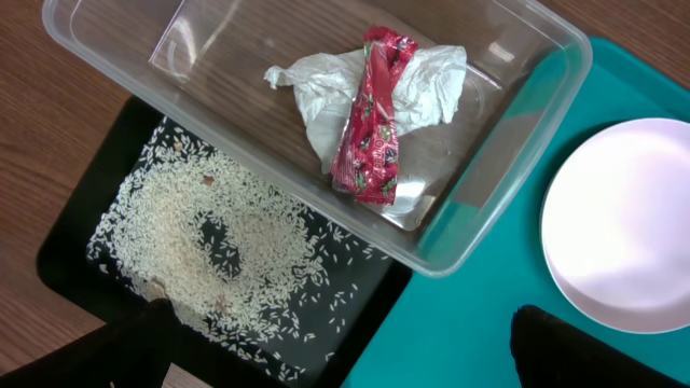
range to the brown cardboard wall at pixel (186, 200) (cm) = Not in the image.
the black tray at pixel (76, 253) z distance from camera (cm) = 31.2
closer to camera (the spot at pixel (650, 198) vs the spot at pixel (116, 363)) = spot at pixel (116, 363)
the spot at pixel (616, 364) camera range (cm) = 6.2
